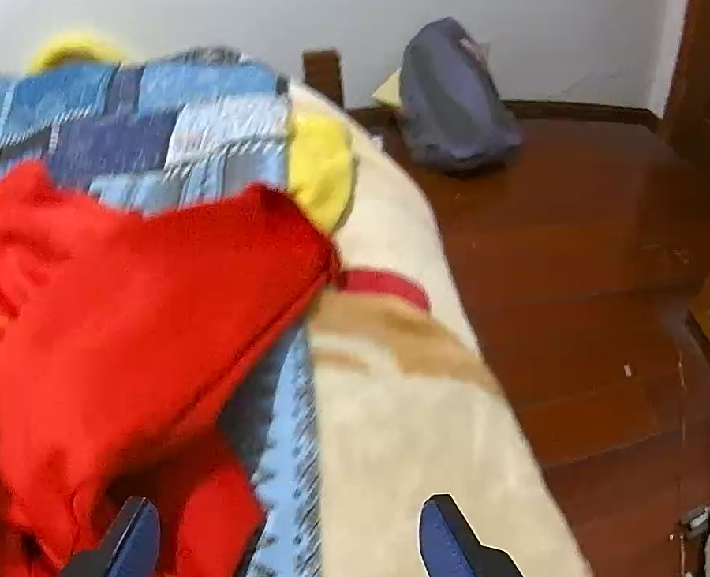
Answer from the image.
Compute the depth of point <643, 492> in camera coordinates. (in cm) about 72.5 cm
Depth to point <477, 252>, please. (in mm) about 1165 mm
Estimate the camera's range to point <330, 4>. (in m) about 1.305 m
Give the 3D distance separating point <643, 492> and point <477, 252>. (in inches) about 26.3 in
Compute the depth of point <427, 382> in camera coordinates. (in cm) about 26.8 cm
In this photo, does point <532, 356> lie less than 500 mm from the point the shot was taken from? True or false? false
